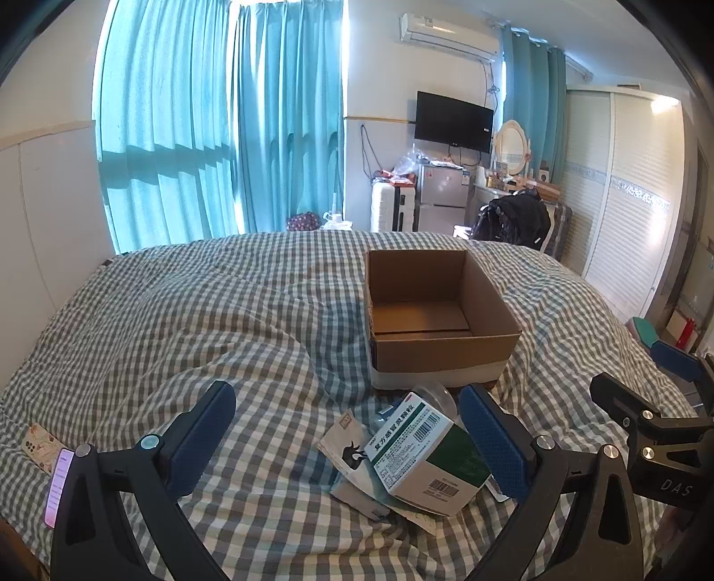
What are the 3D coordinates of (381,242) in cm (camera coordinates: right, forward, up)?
(8.8, 66.9, 16.0)

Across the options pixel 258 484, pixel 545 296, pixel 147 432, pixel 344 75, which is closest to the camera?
pixel 258 484

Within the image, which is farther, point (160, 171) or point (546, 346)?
point (160, 171)

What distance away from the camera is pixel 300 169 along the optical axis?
208.2 centimetres

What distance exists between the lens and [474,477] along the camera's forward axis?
0.592ft

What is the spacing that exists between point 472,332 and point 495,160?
7.201ft

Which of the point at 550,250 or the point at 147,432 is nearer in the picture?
the point at 147,432

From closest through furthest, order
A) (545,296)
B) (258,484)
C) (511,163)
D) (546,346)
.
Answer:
(258,484)
(546,346)
(545,296)
(511,163)

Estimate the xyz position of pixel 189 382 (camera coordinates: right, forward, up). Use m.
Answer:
(-0.181, 0.273, -0.088)

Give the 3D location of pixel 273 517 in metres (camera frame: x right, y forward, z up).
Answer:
(-0.053, 0.150, -0.151)

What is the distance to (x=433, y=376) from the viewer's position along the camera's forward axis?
30.9 centimetres

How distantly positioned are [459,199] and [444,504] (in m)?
2.052

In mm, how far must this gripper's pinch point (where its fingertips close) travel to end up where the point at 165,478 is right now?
94

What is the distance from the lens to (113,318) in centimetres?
41.7

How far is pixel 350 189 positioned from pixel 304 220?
45.7 centimetres

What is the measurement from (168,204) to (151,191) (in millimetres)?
138

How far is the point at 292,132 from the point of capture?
1890mm

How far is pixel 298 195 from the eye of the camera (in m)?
2.211

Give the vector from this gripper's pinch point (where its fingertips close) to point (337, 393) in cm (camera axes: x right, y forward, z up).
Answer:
(-1.1, 21.9, -8.0)

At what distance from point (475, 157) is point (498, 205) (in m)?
1.086

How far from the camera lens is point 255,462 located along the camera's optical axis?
190 mm

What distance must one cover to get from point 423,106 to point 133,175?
6.493 feet

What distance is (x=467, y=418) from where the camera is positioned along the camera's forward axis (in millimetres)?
96

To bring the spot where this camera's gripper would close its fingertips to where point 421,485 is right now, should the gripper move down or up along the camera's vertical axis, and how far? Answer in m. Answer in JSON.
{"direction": "down", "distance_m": 0.101}

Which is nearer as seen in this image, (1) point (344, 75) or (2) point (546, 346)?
(2) point (546, 346)

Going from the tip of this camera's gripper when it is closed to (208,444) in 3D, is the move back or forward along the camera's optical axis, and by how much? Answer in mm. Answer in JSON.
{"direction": "back", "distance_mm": 53}

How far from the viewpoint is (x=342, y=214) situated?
221.4cm
